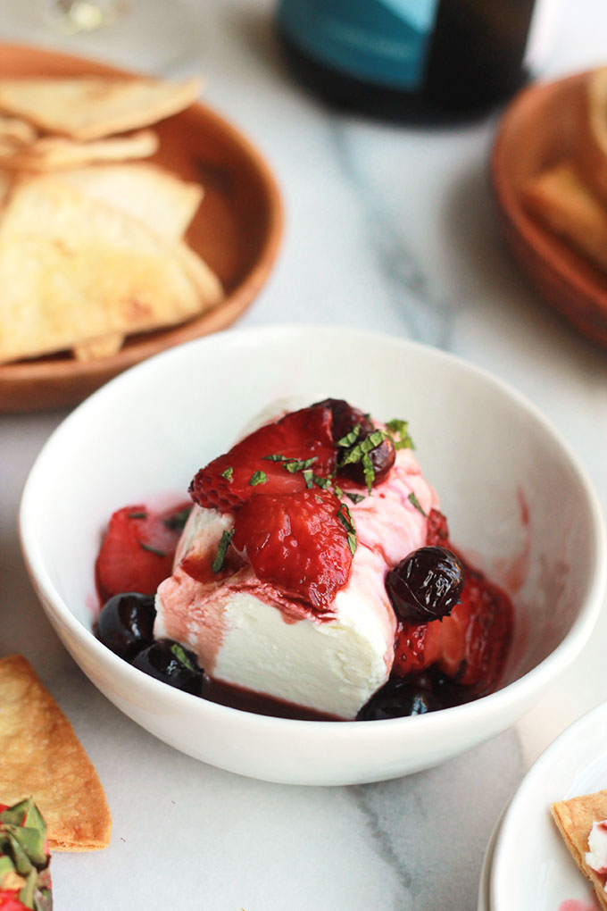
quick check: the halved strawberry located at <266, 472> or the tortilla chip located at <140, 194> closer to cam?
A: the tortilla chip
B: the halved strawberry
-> B
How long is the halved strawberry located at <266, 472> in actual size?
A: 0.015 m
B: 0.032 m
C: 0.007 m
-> B
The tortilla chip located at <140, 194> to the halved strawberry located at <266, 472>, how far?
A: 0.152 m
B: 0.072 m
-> A
